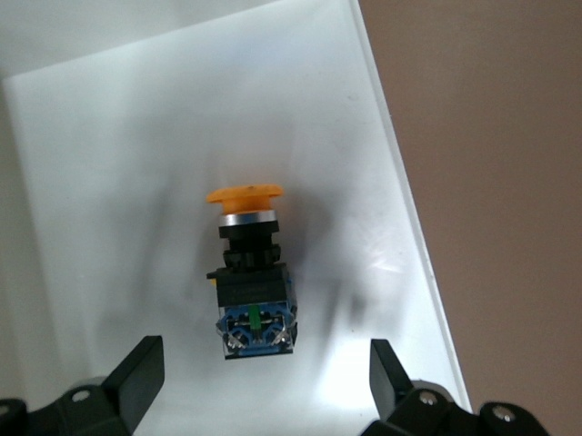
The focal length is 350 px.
point [386, 86] or the button at [248, 272] nearer to camera
(A) the button at [248, 272]
(B) point [386, 86]
Answer: (A)
What's the camera's distance to point [161, 210]?
(A) 20 cm
(B) 32 cm
Answer: (A)
Can you measure the button at [248, 272] to point [336, 21]?
(A) 28 cm
(B) 15 cm
Answer: (B)
Please identify which of point [127, 51] and point [105, 399] is nearest the camera.
(A) point [127, 51]
(B) point [105, 399]
Answer: (B)
Give me the depth of point [65, 271].
(A) 12 cm
(B) 7 cm
(C) 20 cm
(D) 4 cm
Answer: (C)
